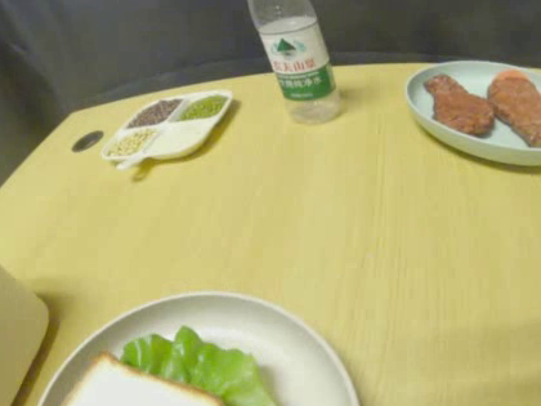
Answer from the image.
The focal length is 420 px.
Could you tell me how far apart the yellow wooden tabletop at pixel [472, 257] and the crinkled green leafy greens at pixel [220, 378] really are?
Approx. 8.1 inches

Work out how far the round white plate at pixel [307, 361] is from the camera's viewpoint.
Approx. 9.3 inches

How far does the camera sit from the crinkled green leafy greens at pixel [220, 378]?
Approx. 8.7 inches

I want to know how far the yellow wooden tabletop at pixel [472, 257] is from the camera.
Approx. 11.4 inches

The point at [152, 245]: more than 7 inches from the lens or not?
Yep

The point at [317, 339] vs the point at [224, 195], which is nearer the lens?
The point at [317, 339]

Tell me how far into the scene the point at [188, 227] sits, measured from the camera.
Approx. 15.3 inches

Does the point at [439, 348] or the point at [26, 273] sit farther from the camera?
The point at [26, 273]

